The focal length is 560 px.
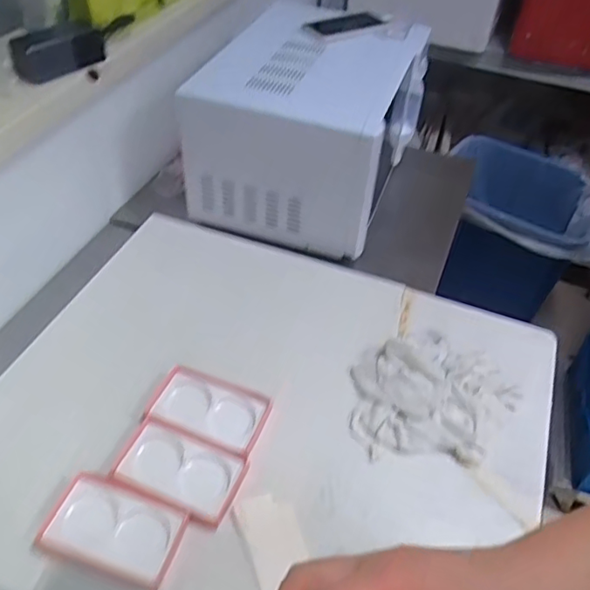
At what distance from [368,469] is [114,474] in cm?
30.4

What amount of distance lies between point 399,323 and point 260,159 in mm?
329

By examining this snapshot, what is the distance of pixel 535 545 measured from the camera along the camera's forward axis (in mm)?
310

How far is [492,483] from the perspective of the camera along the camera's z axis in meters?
0.684

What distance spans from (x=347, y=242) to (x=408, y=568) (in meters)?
0.700

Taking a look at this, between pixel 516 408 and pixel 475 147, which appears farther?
pixel 475 147

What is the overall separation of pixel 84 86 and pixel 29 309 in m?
0.379

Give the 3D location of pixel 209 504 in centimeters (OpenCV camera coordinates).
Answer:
(-9.7, 23.9, 64.5)

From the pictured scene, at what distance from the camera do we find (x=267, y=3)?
124.4cm

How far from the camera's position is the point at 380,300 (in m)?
0.890

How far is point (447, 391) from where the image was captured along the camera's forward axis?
29.78 inches

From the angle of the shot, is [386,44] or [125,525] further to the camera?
[386,44]

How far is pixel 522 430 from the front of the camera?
0.737 m

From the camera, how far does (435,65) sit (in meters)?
1.555

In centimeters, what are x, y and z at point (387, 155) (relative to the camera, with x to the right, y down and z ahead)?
(18.5, -27.9, 112.8)

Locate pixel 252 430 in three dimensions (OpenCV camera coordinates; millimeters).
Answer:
(-53, 169, 705)

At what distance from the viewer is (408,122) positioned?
3.480ft

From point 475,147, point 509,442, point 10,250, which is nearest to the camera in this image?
point 509,442

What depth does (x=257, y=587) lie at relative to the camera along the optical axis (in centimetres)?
60.1

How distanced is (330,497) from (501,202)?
3.507 ft

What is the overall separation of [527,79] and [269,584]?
1.417 metres

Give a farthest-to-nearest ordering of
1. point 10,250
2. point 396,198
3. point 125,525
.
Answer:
1. point 396,198
2. point 10,250
3. point 125,525

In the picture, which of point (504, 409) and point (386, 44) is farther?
point (386, 44)
